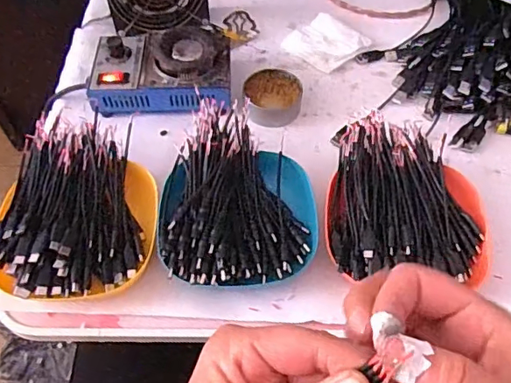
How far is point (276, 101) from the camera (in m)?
0.548
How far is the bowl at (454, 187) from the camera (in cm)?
46.8
